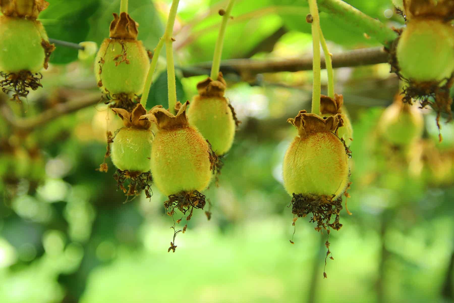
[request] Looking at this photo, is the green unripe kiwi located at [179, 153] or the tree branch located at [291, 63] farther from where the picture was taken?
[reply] The tree branch.
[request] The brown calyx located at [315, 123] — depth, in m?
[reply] 0.214m.
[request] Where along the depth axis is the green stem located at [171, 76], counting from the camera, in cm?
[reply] 21.7cm.
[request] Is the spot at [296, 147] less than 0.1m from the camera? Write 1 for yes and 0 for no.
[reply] 0
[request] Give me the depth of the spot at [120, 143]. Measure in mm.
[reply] 222mm.
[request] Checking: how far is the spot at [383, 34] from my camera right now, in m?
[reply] 0.230m.
